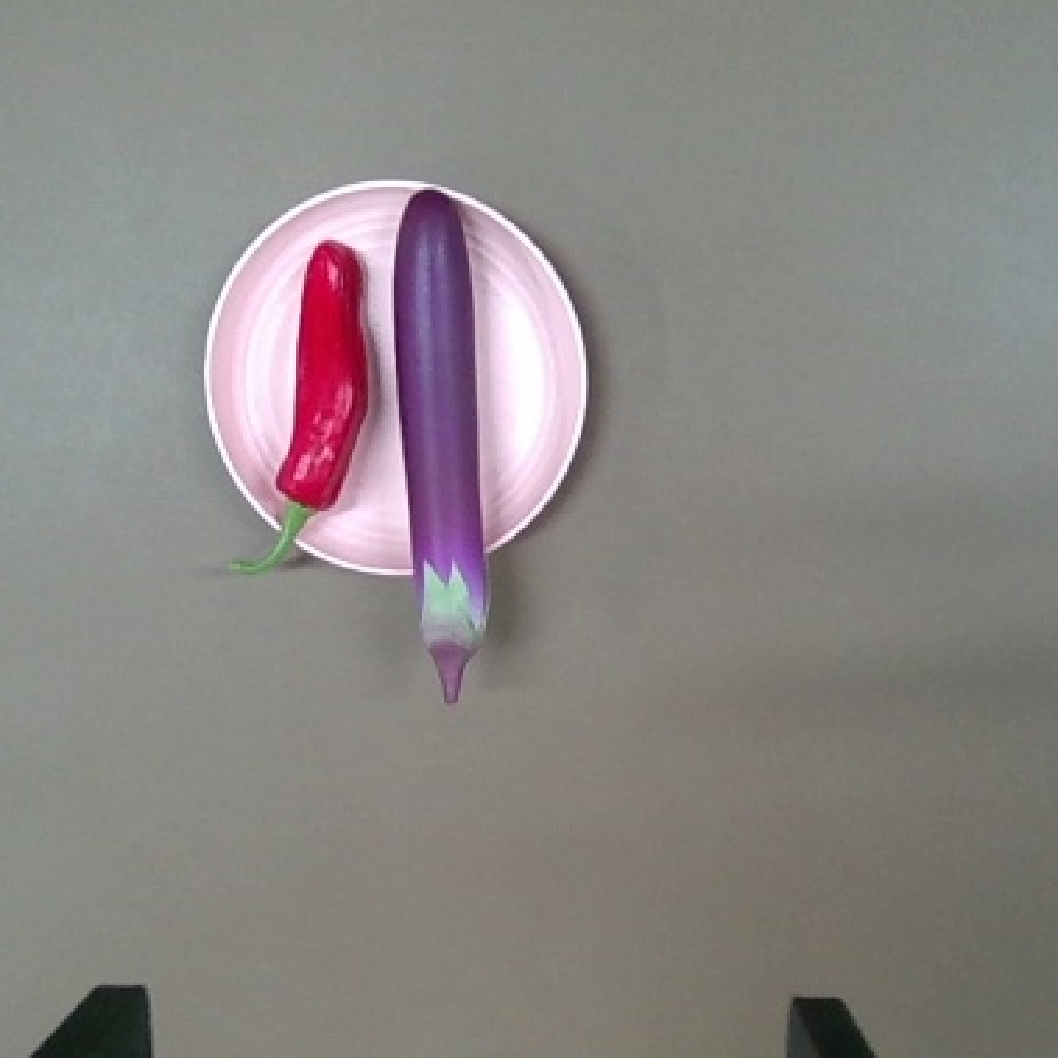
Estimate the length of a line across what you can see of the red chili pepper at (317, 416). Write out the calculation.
True size ≈ 15.5 cm
Opposite edges: (283, 556), (356, 261)
Apparent size = sqrt((356 - 283)^2 + (556 - 261)^2) = 304 px
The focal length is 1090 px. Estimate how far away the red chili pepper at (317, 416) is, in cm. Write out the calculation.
Depth = focal length * true size / apparent size = 1090 * 15.5 / 304 = 55.6 cm
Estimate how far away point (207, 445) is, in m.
0.589
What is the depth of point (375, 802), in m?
0.629
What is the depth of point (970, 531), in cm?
58.6
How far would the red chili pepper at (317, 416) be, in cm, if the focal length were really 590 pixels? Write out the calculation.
Depth = focal length * true size / apparent size = 590 * 15.5 / 304 = 30.1 cm
